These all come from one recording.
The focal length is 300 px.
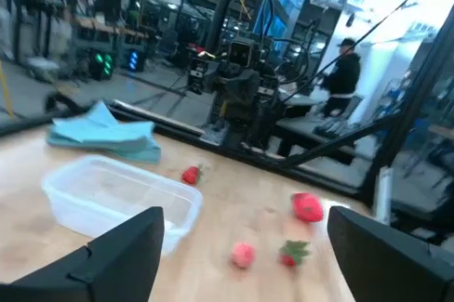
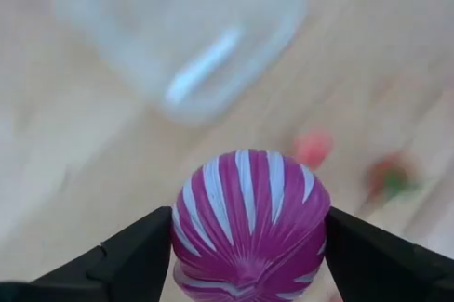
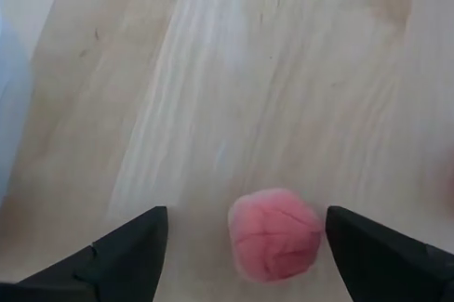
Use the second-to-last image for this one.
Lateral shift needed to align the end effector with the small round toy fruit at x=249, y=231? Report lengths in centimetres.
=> Left 0.2 cm.
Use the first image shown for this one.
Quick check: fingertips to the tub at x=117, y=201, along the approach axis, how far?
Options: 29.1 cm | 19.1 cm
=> 29.1 cm
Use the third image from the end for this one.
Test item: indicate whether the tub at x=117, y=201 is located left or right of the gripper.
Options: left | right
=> left
